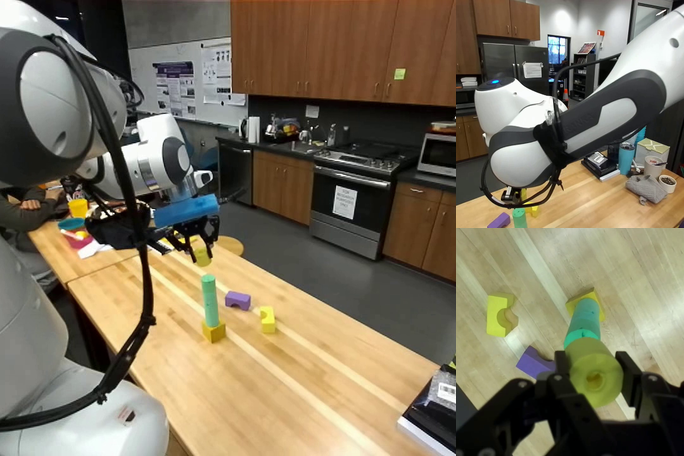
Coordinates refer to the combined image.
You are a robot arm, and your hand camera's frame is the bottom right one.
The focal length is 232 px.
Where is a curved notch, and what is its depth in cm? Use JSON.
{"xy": [535, 362], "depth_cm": 44.2}
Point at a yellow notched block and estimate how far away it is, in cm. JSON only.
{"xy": [495, 316], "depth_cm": 42.5}
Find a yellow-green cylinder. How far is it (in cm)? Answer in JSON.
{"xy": [595, 381], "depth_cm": 15.2}
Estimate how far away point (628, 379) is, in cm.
14.2
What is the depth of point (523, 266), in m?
0.422
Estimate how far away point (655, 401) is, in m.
0.098
